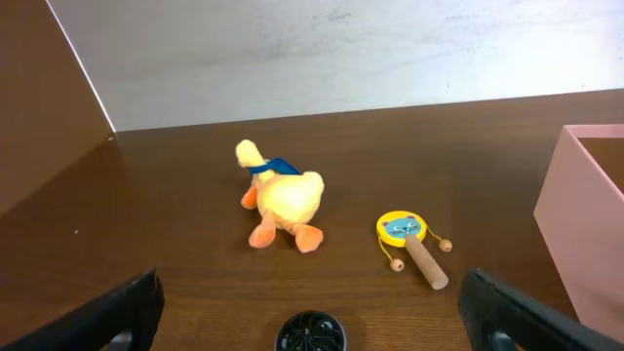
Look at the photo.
> Would a small move of the gripper to the camera's right take it farther from the small wooden rattle drum @ (402, 225)?
Options: no | yes
no
> In a NumPy image array indexed as img[row, col] with row 0 at the top, is the row index of the black round disc @ (310, 331) larger than that of the small wooden rattle drum @ (402, 225)?
Options: yes | no
yes
> If you flipped this picture across its vertical axis, on which side of the yellow plush duck @ (285, 194) would the small wooden rattle drum @ (402, 225) be: left or right?
Options: left | right
left
